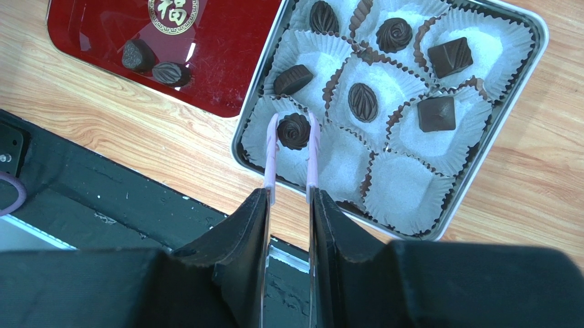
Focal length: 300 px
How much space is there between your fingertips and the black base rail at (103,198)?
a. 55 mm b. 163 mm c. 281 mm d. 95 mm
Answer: c
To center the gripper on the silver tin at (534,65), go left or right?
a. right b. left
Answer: a
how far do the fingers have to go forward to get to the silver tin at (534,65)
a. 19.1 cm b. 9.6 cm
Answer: b
